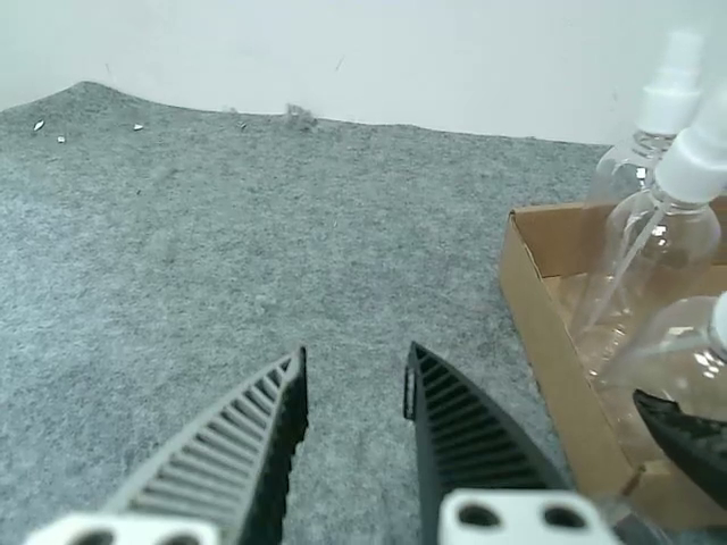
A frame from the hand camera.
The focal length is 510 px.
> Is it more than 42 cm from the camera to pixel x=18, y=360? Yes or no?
no
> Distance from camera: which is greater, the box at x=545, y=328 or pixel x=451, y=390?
the box at x=545, y=328
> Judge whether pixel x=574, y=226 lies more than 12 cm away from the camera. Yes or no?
yes
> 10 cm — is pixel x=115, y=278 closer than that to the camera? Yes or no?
no
